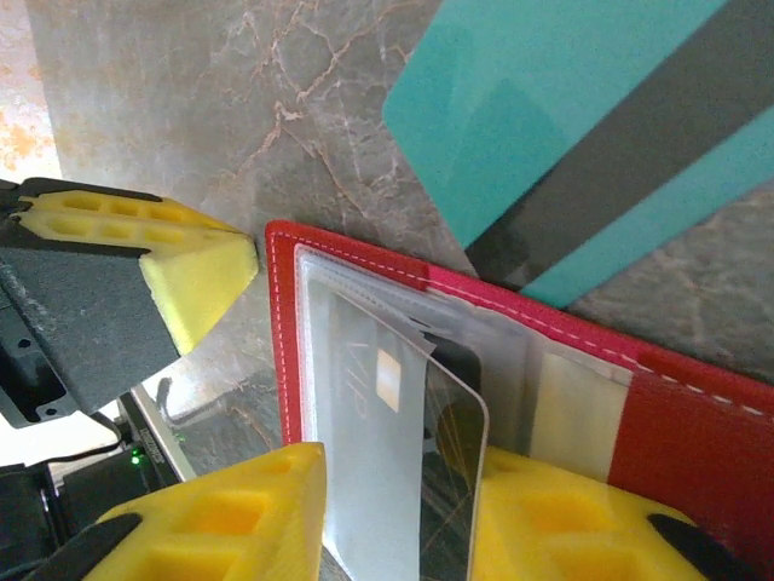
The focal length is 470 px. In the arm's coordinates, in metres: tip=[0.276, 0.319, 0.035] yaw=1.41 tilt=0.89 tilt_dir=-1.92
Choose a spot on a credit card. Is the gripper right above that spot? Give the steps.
Credit card: at (387, 412)
Spot straight below the gripper: (413, 454)
Error right in the image ~ -0.010 m
Error up in the image ~ 0.004 m
Image right, in the arm's axes = (cos(yaw), sin(yaw)) = (cos(1.41), sin(1.41)) = (0.160, 0.987)
Image up, in the arm's axes = (-sin(yaw), cos(yaw)) = (-0.987, 0.160)
Move = error right * image right + error up * image up = -0.010 * (0.160, 0.987) + 0.004 * (-0.987, 0.160) = (-0.006, -0.009) m
Goal = tip + move = (0.276, 0.319) + (-0.006, -0.009) = (0.270, 0.310) m
Distance to move = sqrt((-0.006)**2 + (-0.009)**2) = 0.011 m
Lined up (within 0.02 m)? 0.011 < 0.02, so yes
